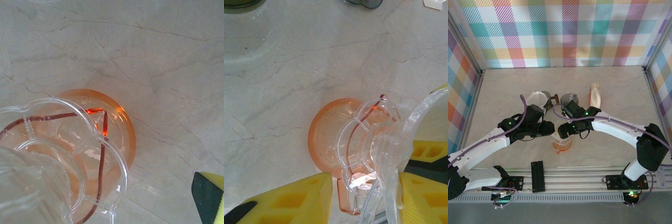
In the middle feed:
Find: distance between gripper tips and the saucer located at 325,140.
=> 0.155 metres.
